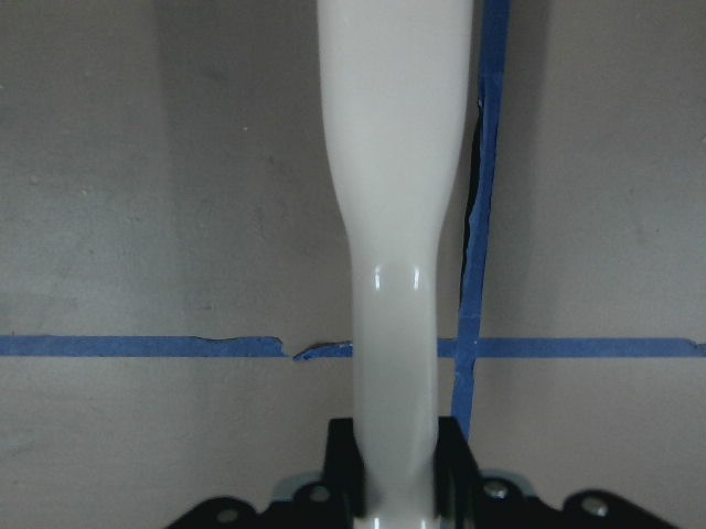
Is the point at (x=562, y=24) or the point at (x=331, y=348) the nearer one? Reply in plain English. The point at (x=562, y=24), it seems.
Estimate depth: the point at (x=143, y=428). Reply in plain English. Its depth is about 9.4 in.
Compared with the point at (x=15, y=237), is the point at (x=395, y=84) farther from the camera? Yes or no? No.
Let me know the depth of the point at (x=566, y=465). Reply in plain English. The point at (x=566, y=465) sits about 10.0 in away.
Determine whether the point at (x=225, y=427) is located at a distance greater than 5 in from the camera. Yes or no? Yes.
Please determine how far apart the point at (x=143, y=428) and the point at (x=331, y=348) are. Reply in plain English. Estimated: 3.8 in.
